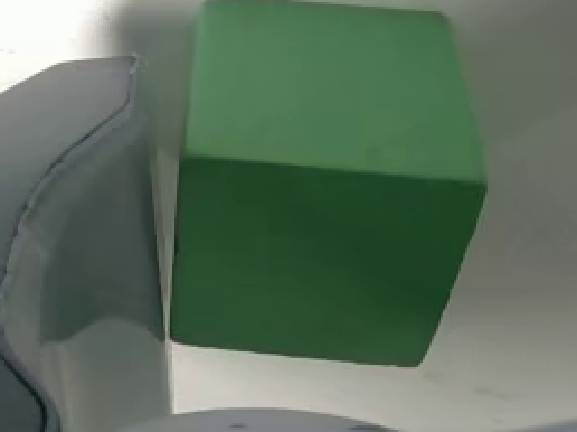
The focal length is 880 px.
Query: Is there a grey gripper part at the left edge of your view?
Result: Yes, there is.
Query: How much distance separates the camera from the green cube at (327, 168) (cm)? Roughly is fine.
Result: ~11 cm
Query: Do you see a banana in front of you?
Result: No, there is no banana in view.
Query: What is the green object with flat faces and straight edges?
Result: A green cube
